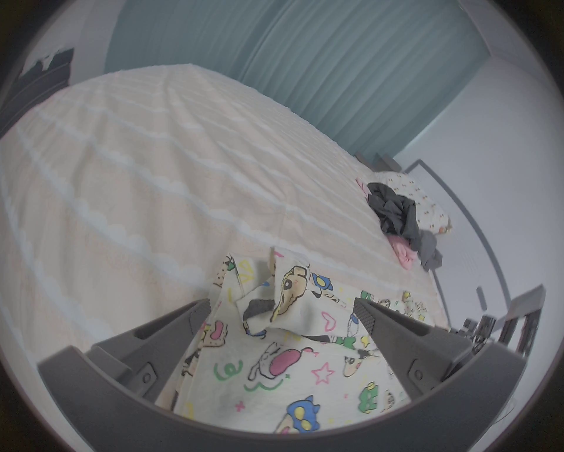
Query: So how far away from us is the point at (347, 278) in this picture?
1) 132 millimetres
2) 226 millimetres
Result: 2
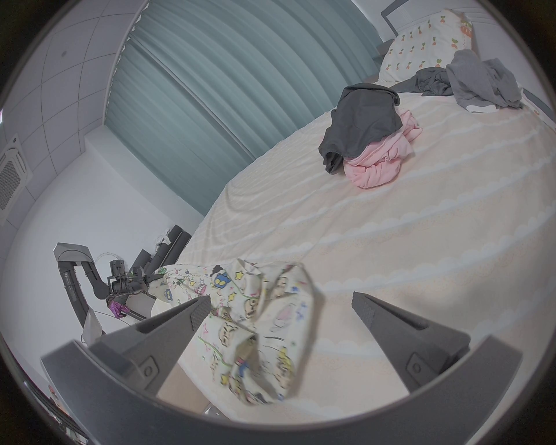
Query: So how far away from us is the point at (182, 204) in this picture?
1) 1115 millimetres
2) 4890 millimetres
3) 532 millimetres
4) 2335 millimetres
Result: 4
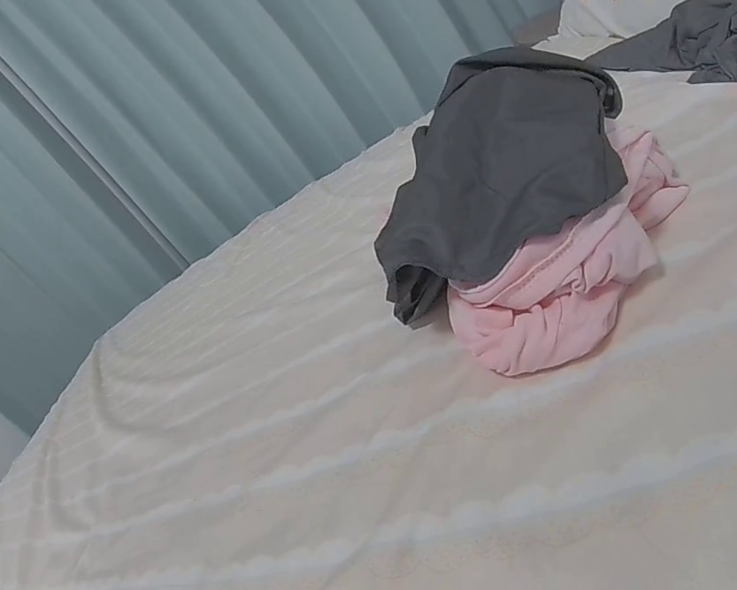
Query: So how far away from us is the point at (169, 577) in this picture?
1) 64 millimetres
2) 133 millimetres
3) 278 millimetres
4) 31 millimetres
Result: 3
